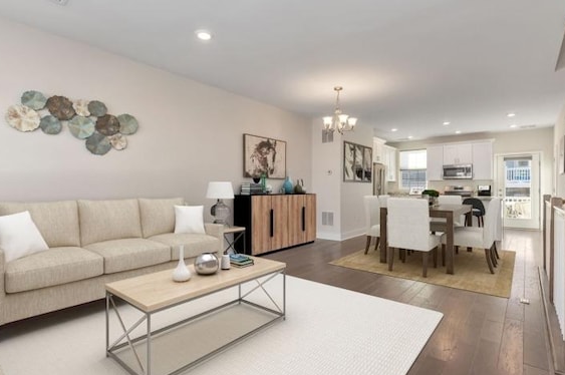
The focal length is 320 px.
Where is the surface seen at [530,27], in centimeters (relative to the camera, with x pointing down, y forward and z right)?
(-145, 285, 224)

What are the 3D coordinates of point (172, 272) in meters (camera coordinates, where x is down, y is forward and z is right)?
(0.62, 2.32, -0.80)

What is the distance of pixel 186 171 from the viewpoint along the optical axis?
4.40m

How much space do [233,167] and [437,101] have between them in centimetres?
361

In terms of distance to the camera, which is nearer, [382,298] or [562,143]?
[382,298]

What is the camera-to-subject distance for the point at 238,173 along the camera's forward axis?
514cm

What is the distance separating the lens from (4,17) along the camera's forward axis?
2.87m

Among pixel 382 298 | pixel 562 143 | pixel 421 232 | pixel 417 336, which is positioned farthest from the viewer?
pixel 562 143

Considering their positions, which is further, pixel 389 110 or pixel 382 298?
pixel 389 110

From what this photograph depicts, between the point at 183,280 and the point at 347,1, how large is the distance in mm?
2425

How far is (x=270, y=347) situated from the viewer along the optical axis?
2.19m

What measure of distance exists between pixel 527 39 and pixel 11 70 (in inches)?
195

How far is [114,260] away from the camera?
2.78m

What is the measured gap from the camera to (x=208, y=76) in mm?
4278

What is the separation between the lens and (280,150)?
232 inches

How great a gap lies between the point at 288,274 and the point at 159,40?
3.02 meters

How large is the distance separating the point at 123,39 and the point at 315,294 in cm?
327

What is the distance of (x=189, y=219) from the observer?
3.80 metres

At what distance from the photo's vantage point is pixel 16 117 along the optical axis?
9.71 feet

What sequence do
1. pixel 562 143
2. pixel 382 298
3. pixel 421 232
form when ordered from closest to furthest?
pixel 382 298 < pixel 421 232 < pixel 562 143

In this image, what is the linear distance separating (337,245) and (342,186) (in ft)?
4.15

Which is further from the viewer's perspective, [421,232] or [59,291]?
[421,232]

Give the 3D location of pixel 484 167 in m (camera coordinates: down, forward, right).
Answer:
(-0.50, 8.10, 5.14)
